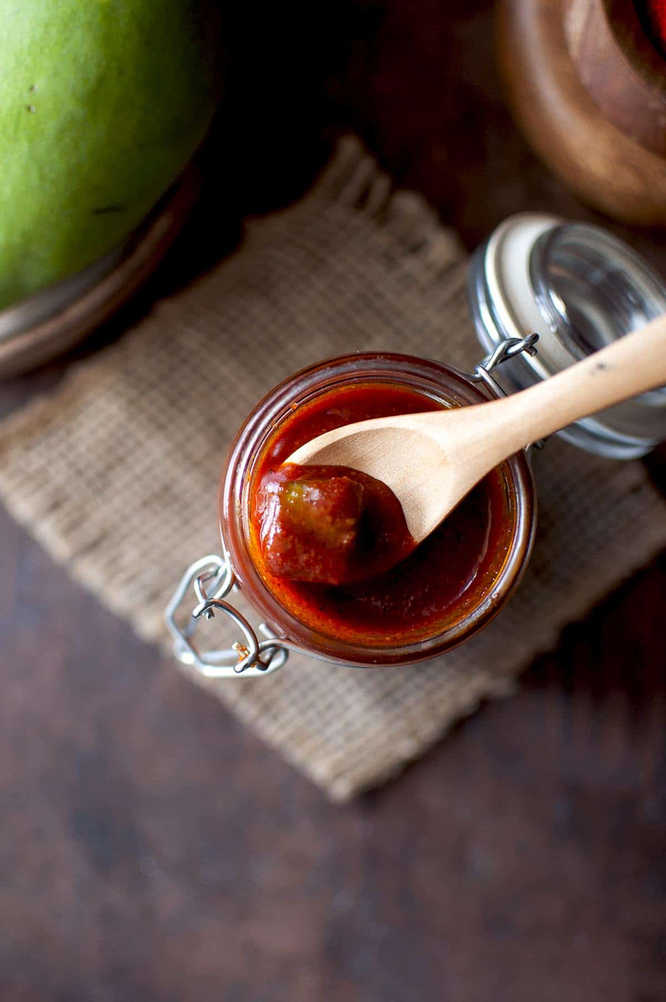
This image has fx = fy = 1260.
Compared with pixel <610, 515>, is the glass jar at pixel <433, 389> closer to the camera? Reply YES or NO.
YES.
What's the distance to pixel <42, 852> from the camera position?
I'd say 38.3 centimetres.
depth from camera for the metal wire latch at pixel <222, 583>
About 29.9 centimetres from the camera.
What is the distance between the camera and pixel <63, 225>?
30.2 centimetres.
How far off is the metal wire latch at pixel <222, 583> from the glass jar at pixel <433, 389>?
6.8 centimetres or so.
the camera and pixel <563, 90> less than 70 centimetres apart? Reply YES or NO.
YES.
Estimate the distance that separates pixel <42, 852> and pixel <610, 515>.
Somewhere around 19.8 centimetres.
